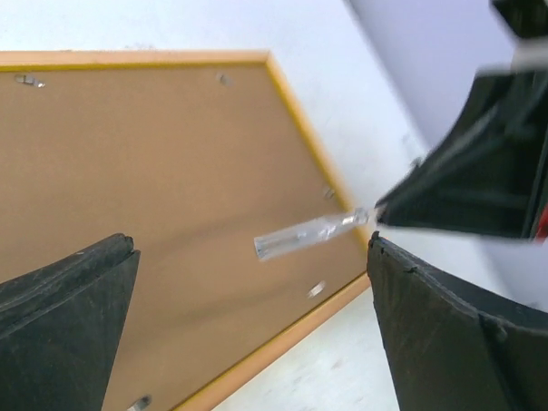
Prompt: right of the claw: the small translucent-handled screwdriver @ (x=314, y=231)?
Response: Yes.

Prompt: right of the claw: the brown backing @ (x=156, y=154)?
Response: No.

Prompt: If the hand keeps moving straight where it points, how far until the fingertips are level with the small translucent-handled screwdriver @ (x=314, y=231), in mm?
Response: Approx. 51 mm.

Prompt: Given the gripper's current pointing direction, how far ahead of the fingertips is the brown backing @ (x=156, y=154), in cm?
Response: Approx. 19.3 cm.

